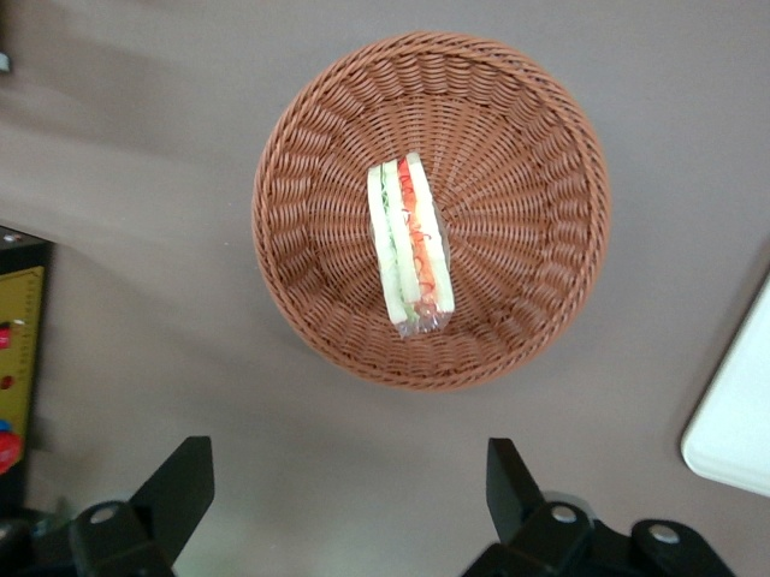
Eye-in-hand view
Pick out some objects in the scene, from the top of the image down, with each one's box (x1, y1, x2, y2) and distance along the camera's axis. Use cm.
- brown wicker basket: [253, 32, 610, 391], 40.8 cm
- wrapped sandwich: [368, 153, 455, 338], 33.4 cm
- yellow black control box: [0, 227, 52, 508], 43.7 cm
- white plastic tray: [682, 275, 770, 496], 47.1 cm

